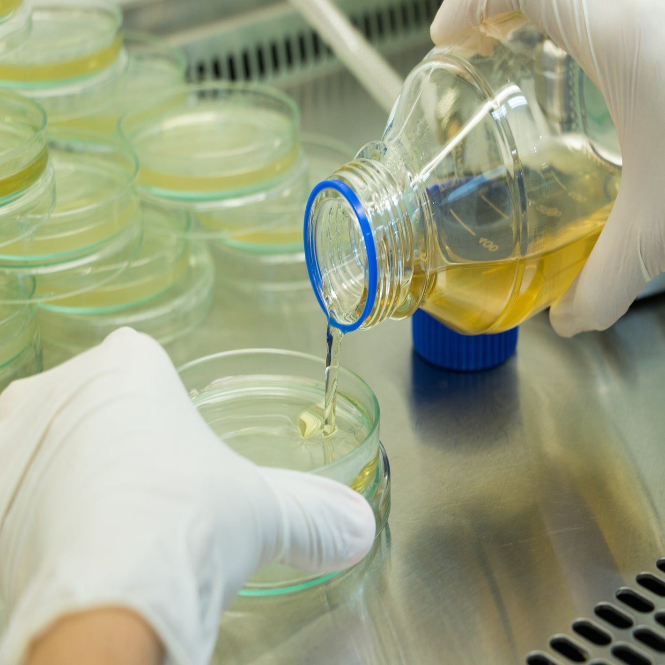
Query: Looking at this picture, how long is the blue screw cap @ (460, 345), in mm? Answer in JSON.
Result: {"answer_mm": 46}
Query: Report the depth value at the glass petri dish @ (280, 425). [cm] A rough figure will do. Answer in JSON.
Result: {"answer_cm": 55}
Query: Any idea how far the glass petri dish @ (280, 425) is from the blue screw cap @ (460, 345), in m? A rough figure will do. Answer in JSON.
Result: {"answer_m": 0.10}
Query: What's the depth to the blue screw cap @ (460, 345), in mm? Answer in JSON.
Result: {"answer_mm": 597}
